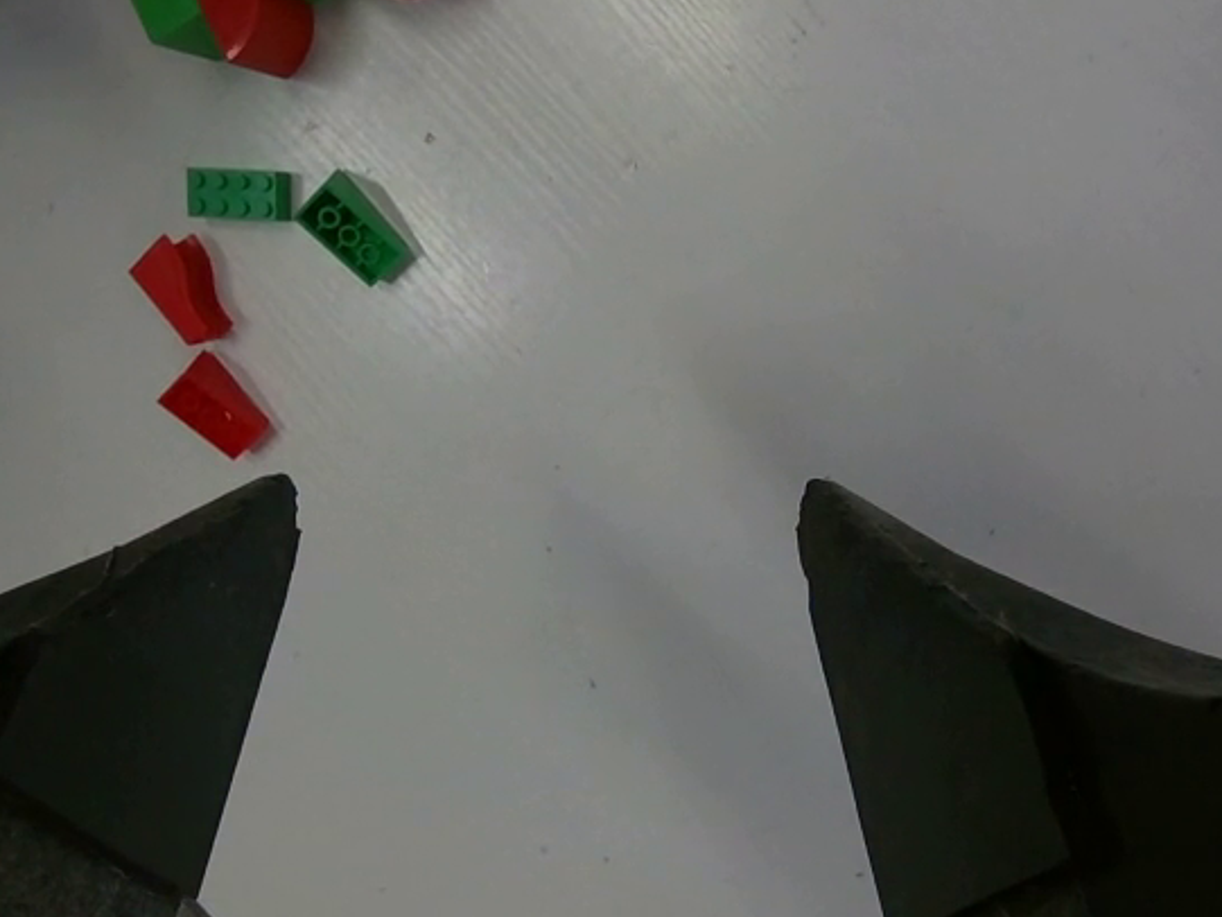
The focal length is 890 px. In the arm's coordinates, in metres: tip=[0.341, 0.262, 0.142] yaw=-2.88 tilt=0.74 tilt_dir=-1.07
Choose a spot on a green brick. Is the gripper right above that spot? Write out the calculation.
Green brick: pixel (344, 222)
Going straight down, the gripper lands at: (652, 381)
Error right in the picture ≈ -0.093 m
Error up in the picture ≈ 0.049 m
Picture right, in the arm's axes = (cos(yaw), sin(yaw)) = (cos(-2.88), sin(-2.88)) = (-0.966, -0.259)
Picture up, in the arm's axes = (-sin(yaw), cos(yaw)) = (0.259, -0.966)
Move = error right · picture right + error up · picture up = -0.093 · (-0.966, -0.259) + 0.049 · (0.259, -0.966) = (0.103, -0.023) m
Goal = tip + move = (0.341, 0.262) + (0.103, -0.023) = (0.444, 0.239) m
Length of the move = √(0.103² + (-0.023)²) = 0.106 m
Lined up (within 0.02 m)? 0.106 ≥ 0.02, so no
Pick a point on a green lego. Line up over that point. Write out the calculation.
Green lego: pixel (220, 195)
Going straight down, the gripper lands at: (652, 381)
Error right in the picture ≈ -0.138 m
Error up in the picture ≈ 0.058 m
Picture right, in the arm's axes = (cos(yaw), sin(yaw)) = (cos(-2.88), sin(-2.88)) = (-0.966, -0.259)
Picture up, in the arm's axes = (-sin(yaw), cos(yaw)) = (0.259, -0.966)
Move = error right · picture right + error up · picture up = -0.138 · (-0.966, -0.259) + 0.058 · (0.259, -0.966) = (0.148, -0.020) m
Goal = tip + move = (0.341, 0.262) + (0.148, -0.020) = (0.489, 0.242) m
Length of the move = √(0.148² + (-0.020)²) = 0.149 m
Lined up to begin with (within 0.02 m)? 0.149 ≥ 0.02, so no
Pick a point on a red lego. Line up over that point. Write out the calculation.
Red lego: pixel (175, 274)
Going straight down, the gripper lands at: (652, 381)
Error right in the picture ≈ -0.152 m
Error up in the picture ≈ 0.032 m
Picture right, in the arm's axes = (cos(yaw), sin(yaw)) = (cos(-2.88), sin(-2.88)) = (-0.966, -0.259)
Picture up, in the arm's axes = (-sin(yaw), cos(yaw)) = (0.259, -0.966)
Move = error right · picture right + error up · picture up = -0.152 · (-0.966, -0.259) + 0.032 · (0.259, -0.966) = (0.155, 0.008) m
Goal = tip + move = (0.341, 0.262) + (0.155, 0.008) = (0.496, 0.270) m
Length of the move = √(0.155² + 0.008²) = 0.155 m
Lined up to begin with (within 0.02 m)? 0.155 ≥ 0.02, so no
